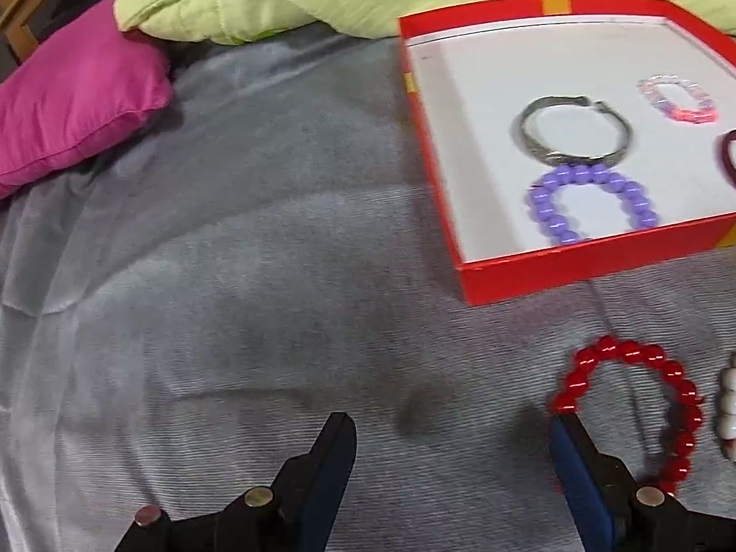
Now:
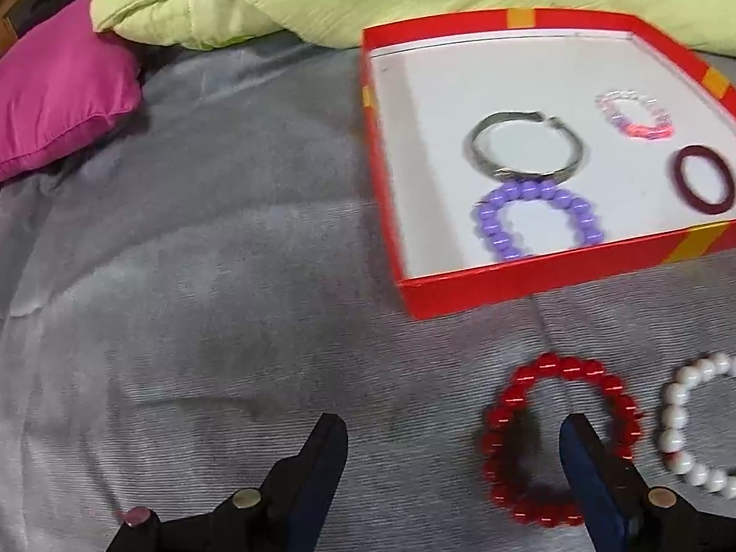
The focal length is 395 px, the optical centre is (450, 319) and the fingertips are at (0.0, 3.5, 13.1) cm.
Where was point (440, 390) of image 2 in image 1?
[501, 376]
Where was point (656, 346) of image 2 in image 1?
[713, 331]
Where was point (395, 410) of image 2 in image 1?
[454, 399]
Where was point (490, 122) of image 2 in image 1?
[537, 106]
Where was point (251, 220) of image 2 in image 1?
[293, 209]
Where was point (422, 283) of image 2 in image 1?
[481, 266]
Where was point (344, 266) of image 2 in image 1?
[394, 253]
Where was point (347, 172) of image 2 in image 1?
[390, 160]
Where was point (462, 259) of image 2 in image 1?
[518, 244]
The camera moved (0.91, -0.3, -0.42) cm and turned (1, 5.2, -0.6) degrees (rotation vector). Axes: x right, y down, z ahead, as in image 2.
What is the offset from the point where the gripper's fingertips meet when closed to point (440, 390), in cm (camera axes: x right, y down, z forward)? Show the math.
Same point in image 1: (501, 376)
Lens distortion: small
Corrected for the turn = (501, 376) rotated by (-1, -5.2, 0.6) degrees = (464, 383)
Shift in x = 464 - 440 = 24 px
Pixels from centre = 464 - 450 = 14 px
Depth = (focal length × move right - pixels from centre × move ahead) / shift = (395 × 0.91 - 14 × (-0.42)) / 24 = (359.45 - (-5.88)) / 24 = 365.33 / 24 = 15.2 cm
Right of the camera = (x - centre x) × depth / focal length = (440 - 450) × 15.2 / 395 = -0.4 cm
Down from the camera = (y - centre y) × depth / focal length = (390 - 319) × 15.2 / 395 = 2.7 cm
Offset = (right, down, depth) - fingertips = (-0.4, 2.7, 15.2) - (0.0, 3.5, 13.1) = (-0.4, -0.8, 2.1) cm
Would the fingertips close on that exact spot? no
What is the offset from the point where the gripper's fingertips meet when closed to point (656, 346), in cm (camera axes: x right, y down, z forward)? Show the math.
Same point in image 1: (713, 331)
Lens distortion: too large to triangulate
Depth ≈ 15.2 cm
Right of the camera ≈ 8.8 cm
Down from the camera ≈ 1.1 cm
Offset = (right, down, depth) - fingertips = (8.8, 1.1, 15.2) - (0.0, 3.5, 13.1) = (8.8, -2.4, 2.1) cm
Would the fingertips close on that exact spot? no
